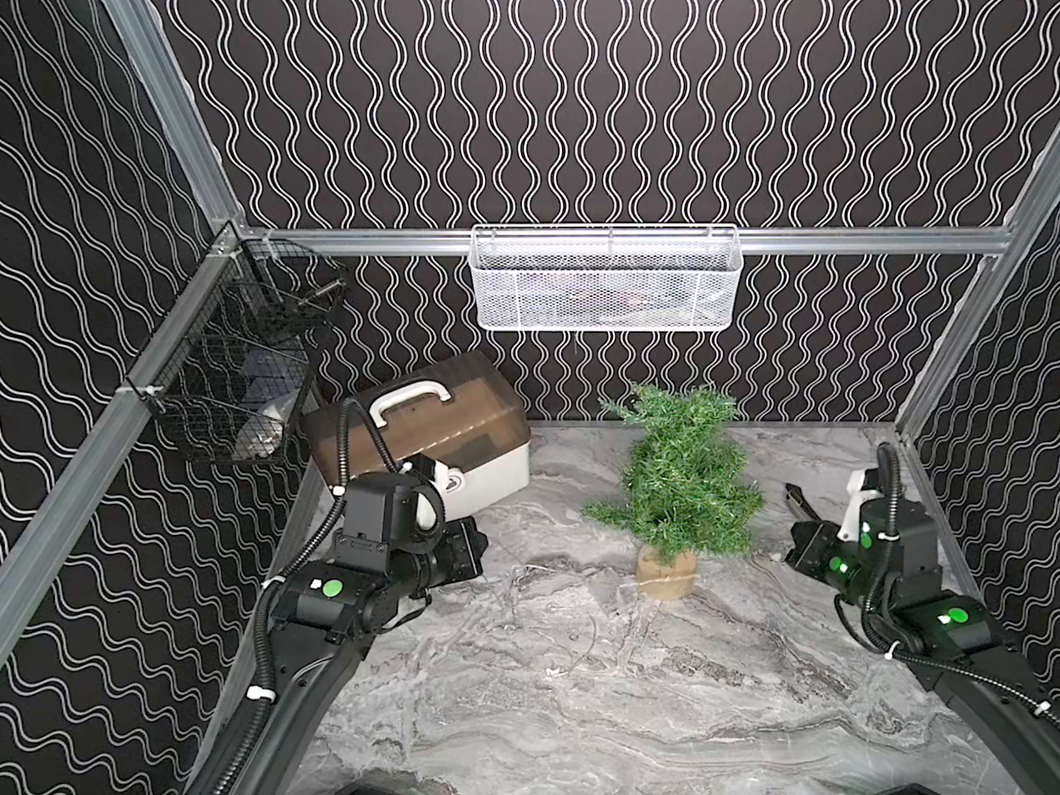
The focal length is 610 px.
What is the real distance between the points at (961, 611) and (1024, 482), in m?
0.52
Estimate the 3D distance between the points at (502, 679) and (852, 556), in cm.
52.1
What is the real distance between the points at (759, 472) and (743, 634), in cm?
34.0
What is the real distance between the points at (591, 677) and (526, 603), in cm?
15.8
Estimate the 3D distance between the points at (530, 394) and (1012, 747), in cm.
95.6
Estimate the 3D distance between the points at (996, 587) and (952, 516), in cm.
17.3
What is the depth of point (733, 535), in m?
0.79
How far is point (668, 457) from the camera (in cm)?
72.2
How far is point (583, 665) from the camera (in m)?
0.92
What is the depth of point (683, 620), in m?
0.96
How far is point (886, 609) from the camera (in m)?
0.58
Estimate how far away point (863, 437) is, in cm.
121.5
